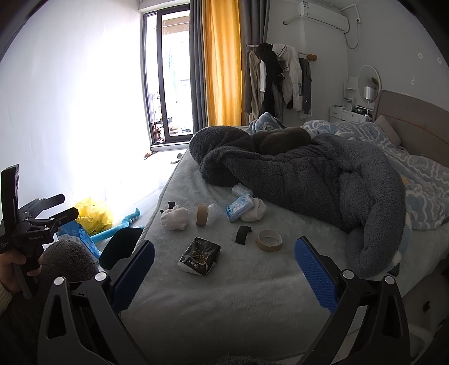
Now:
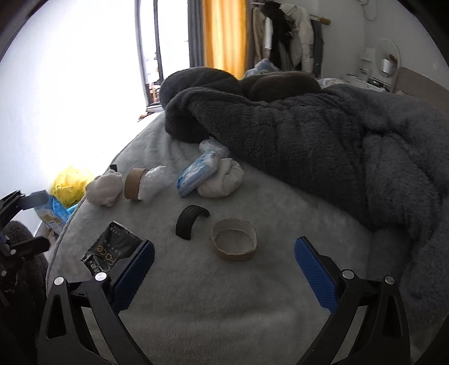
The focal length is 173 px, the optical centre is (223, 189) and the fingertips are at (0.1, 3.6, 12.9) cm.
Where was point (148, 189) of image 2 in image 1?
[212, 218]
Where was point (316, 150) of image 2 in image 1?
[308, 189]
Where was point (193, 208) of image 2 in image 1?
[244, 227]
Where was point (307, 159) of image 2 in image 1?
[303, 194]
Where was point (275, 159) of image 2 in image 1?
[284, 196]
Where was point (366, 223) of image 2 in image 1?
[344, 229]
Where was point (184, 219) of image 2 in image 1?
[241, 233]
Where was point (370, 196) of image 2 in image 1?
[341, 211]
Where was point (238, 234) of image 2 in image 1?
[270, 238]
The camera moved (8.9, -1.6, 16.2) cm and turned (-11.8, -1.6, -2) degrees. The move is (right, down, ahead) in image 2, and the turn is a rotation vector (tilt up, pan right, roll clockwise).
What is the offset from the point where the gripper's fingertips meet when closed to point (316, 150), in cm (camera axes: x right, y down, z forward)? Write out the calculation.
Match in image 1: (308, 189)
Lens distortion: too large to triangulate
Estimated depth ≈ 23.2 cm
Right of the camera ≈ 14.2 cm
Down from the camera ≈ -5.9 cm
From the fingertips = (right, down, depth) − fingertips = (14.2, -5.9, 23.2) − (0.1, 3.6, 12.9) = (14.1, -9.5, 10.3) cm
Is that point where the fingertips would close? no
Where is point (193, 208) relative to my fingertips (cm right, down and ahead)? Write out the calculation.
Match in image 1: (244, 227)
Lens distortion: small
With the camera's turn undone = (244, 227) rotated by (11.8, 1.6, 2) degrees = (248, 192)
Shift in x = 248 − 193 = 55 px
Pixels from centre = 248 − 223 = 25 px
Depth = (focal length × move right − pixels from centre × move ahead) / shift = (173 × 8.9 − 25 × 16.2) / 55 = (1539.7 − 405) / 55 = 1134.7 / 55 = 20.6 cm
Right of the camera = (x − centre x) × depth / focal length = (193 − 223) × 20.6 / 173 = -3.6 cm
Down from the camera = (y − centre y) × depth / focal length = (208 − 189) × 20.6 / 173 = 2.3 cm
From the fingertips = (right, down, depth) − fingertips = (-3.6, 2.3, 20.6) − (0.1, 3.6, 12.9) = (-3.7, -1.3, 7.7) cm
Is that point where the fingertips would close? no
